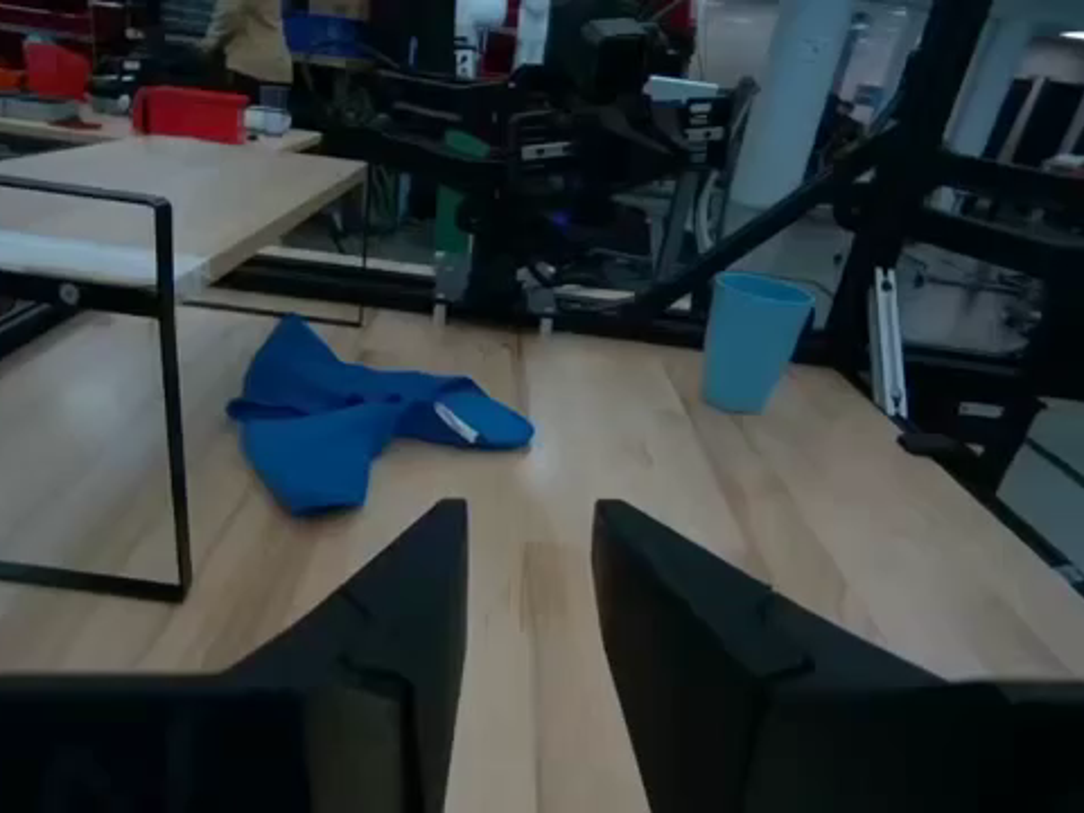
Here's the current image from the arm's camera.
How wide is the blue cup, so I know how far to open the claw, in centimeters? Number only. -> 7.0
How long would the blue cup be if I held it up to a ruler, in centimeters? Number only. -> 12.0
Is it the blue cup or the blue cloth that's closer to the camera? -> blue cloth
